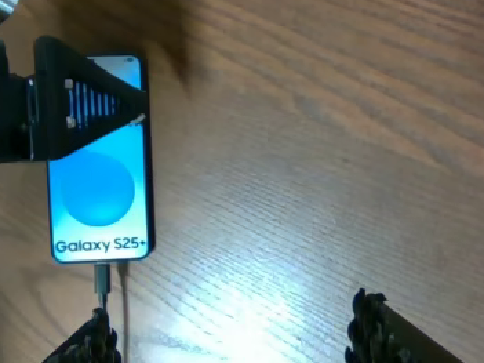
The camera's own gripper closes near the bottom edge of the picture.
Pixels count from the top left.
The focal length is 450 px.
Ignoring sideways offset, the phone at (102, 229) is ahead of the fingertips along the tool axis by 22 centimeters.
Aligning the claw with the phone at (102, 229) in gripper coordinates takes 9 centimeters left and 10 centimeters down.
